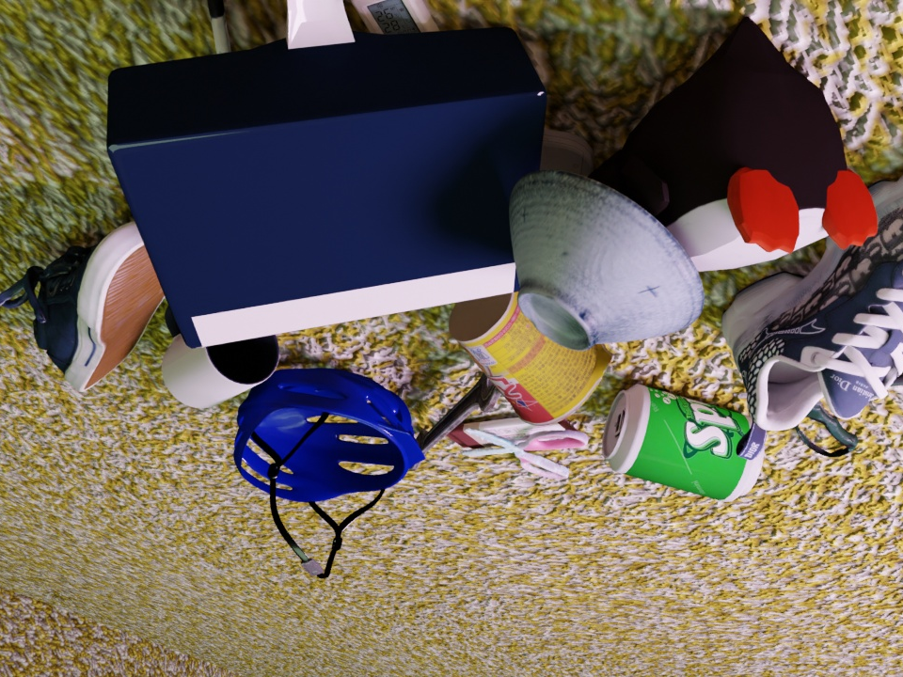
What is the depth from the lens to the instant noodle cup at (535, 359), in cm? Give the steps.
Edges: (451, 311), (591, 394)
Physical size parallel to the image plane ≈ 13.7 cm
Apparent size = √((591 − 451)² + (394 − 311)²) = 163 px
Focal length ≈ 860 px
Distance from the camera = focal length × physical size ÷ apparent size = 860 × 13.7 ÷ 163 = 72.3 cm
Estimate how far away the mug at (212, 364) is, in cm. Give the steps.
Edges: (162, 358), (279, 358)
Physical size parallel to the image plane ≈ 11.7 cm
Apparent size = 279 − 162 = 117 px
Distance from the camera = focal length × physical size ÷ apparent size = 860 × 11.7 ÷ 117 = 86.0 cm
